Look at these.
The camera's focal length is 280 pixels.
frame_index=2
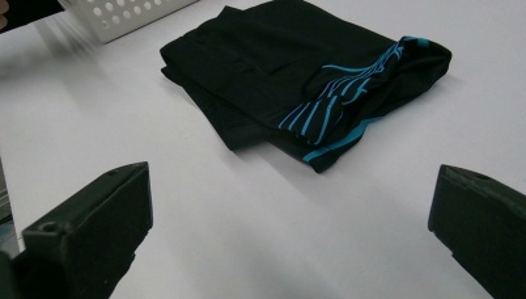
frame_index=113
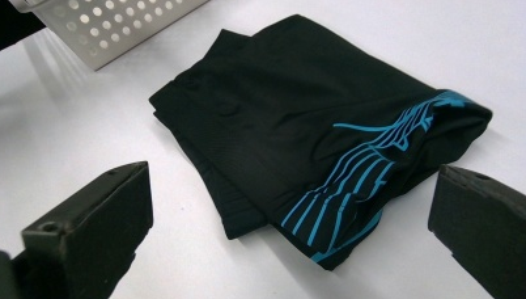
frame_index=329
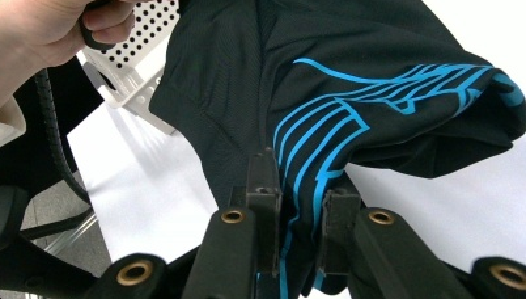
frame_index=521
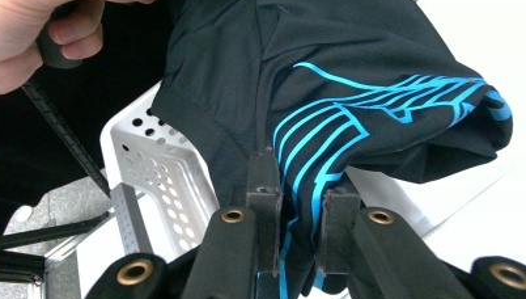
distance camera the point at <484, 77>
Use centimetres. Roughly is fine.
22 centimeters
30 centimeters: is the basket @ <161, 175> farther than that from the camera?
no
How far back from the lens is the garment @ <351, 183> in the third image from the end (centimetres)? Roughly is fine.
15 centimeters
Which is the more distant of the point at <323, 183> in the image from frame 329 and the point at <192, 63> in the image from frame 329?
the point at <192, 63> in the image from frame 329
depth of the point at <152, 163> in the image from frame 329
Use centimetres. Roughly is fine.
36 centimeters
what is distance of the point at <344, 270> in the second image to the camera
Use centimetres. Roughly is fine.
16 centimeters
